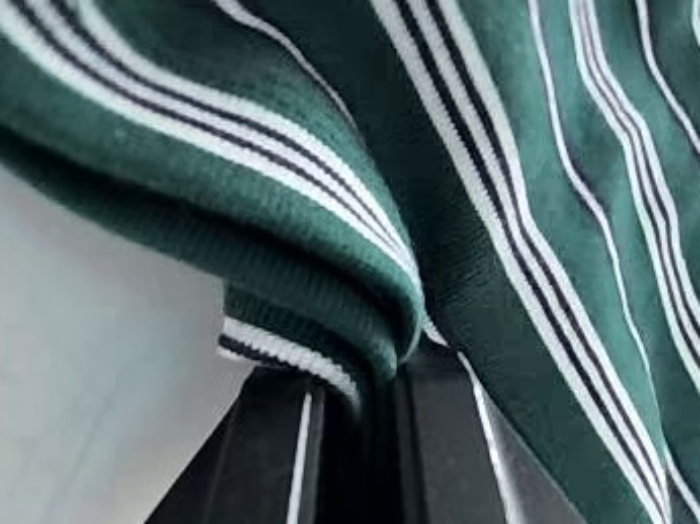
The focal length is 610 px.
What's the 3D distance the point at (531, 371) to the point at (616, 298)? I need it in centimetres. A rough figure will do. Write numbers in words.
Answer:
three centimetres
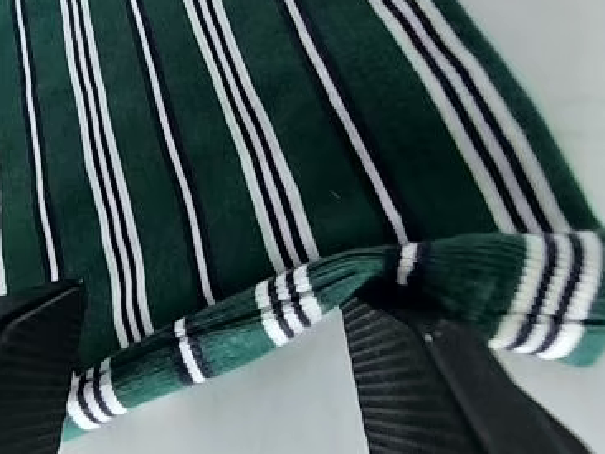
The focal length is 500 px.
What's the 3D distance the point at (154, 245) to the point at (134, 27)? I need it in centimetres. A rough figure will do. Write numbers in words.
Answer:
seven centimetres
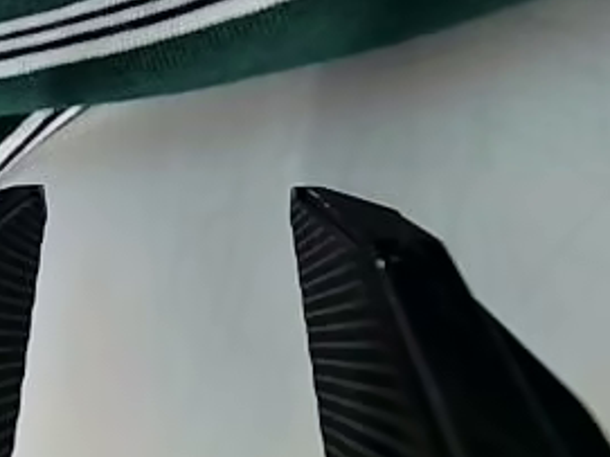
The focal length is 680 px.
What's the 3D distance the point at (100, 43) to the point at (406, 347)? I need it in centimetres. A rough figure will do. Write numbers in words.
Answer:
eight centimetres
